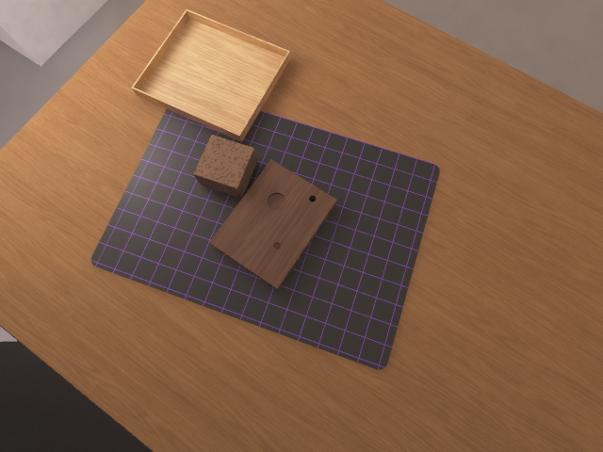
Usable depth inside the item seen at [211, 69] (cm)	1.7
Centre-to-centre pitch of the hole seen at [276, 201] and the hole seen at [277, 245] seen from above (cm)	6.6
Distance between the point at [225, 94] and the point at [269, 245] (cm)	26.8
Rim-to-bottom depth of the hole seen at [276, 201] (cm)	0.5
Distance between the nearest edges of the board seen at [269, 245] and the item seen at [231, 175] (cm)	0.6
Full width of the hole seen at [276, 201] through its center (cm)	2.7
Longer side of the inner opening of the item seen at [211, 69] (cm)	19.2
